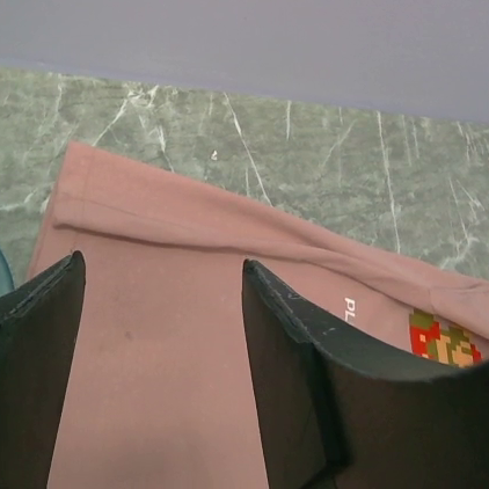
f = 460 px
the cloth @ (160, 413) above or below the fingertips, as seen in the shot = Below.
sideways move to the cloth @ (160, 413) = 1.0 cm to the left.
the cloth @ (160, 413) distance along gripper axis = 2.5 cm.
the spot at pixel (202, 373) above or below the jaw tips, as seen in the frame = Below.
